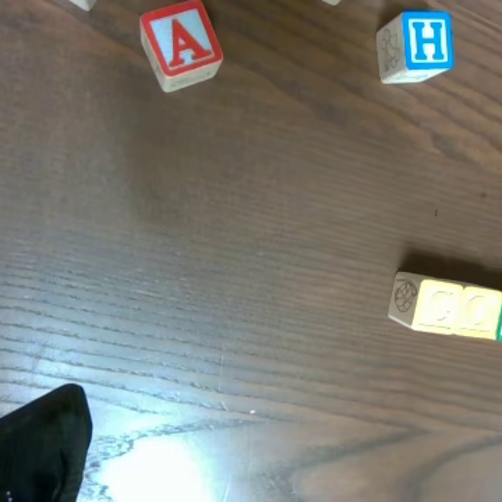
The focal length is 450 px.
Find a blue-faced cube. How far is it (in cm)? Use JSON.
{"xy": [416, 50], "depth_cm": 24.1}
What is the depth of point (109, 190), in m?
0.230
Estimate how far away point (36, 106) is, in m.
0.216
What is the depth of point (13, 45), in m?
0.211
